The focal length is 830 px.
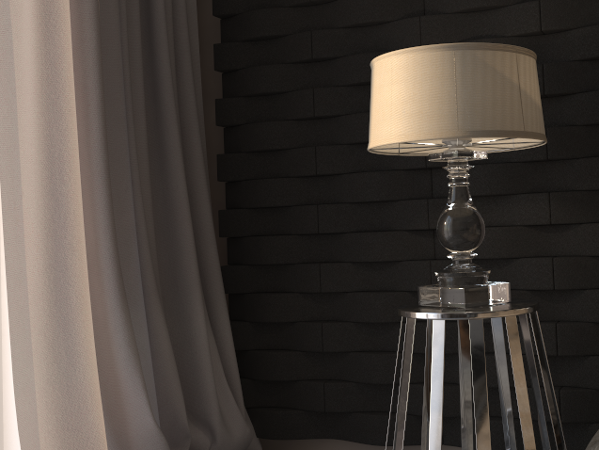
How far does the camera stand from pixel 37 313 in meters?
2.31

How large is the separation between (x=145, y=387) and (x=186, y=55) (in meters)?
1.19

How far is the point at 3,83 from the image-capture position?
2.22m

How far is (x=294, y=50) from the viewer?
114 inches

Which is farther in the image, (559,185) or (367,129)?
(367,129)

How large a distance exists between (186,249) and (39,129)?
0.63 metres

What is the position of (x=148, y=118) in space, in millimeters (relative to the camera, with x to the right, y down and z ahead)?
(-493, -355, 2834)

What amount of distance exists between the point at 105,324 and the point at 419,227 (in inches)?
38.6

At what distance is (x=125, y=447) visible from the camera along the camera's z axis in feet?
8.16

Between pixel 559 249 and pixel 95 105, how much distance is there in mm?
1422

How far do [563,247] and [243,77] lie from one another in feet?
4.21

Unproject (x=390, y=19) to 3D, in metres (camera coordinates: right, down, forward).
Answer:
(0.30, -0.68, 2.71)

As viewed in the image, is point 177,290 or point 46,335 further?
point 177,290

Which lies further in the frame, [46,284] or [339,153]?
[339,153]

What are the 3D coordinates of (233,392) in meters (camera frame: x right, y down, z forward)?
(-0.22, 0.57, 2.93)

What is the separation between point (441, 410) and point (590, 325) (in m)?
0.74

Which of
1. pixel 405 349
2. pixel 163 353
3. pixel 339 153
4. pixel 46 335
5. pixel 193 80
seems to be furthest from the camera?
pixel 193 80

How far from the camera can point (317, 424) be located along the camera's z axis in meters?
2.89

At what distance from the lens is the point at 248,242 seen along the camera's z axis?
2988 mm

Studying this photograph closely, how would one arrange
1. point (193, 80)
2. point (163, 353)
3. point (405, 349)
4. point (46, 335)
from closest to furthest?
point (405, 349), point (46, 335), point (163, 353), point (193, 80)

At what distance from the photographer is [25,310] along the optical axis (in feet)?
7.48

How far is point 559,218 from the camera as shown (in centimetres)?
243

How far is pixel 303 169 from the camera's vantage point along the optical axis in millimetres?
2871
